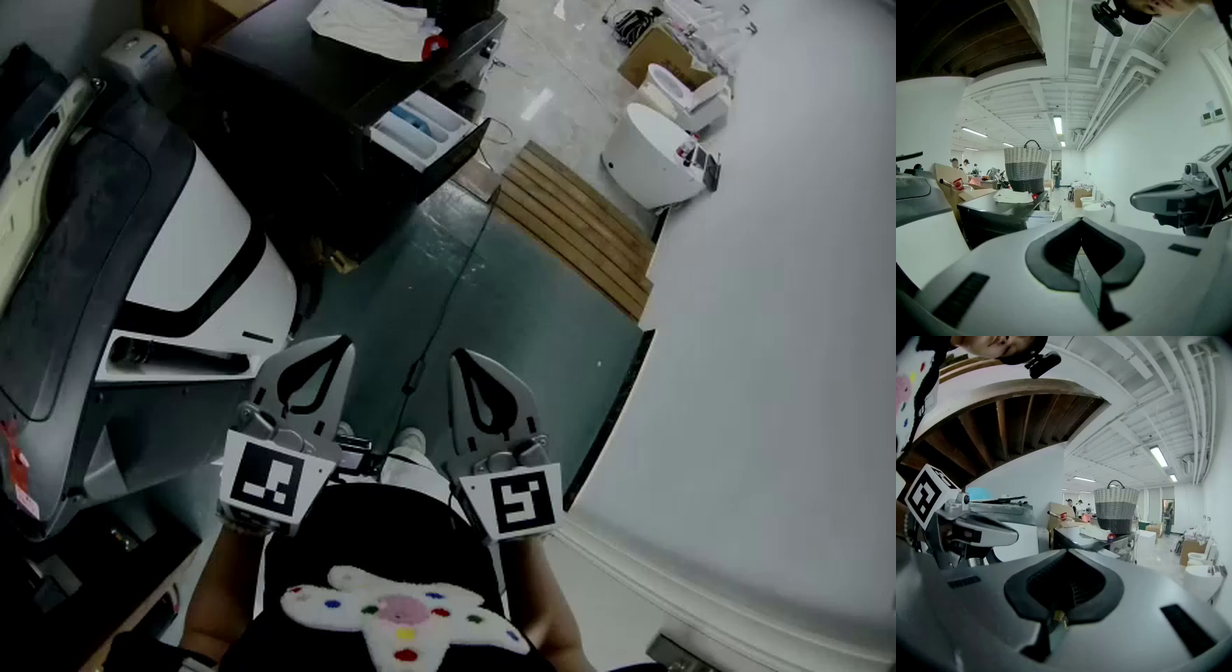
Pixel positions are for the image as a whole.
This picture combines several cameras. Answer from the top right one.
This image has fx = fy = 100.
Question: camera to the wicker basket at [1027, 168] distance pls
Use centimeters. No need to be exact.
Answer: 82 centimeters

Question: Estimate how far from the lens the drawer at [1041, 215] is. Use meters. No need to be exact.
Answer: 0.58 meters

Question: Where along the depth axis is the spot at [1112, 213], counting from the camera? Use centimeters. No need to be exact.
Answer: 190 centimeters

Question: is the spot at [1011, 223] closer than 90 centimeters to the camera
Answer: yes

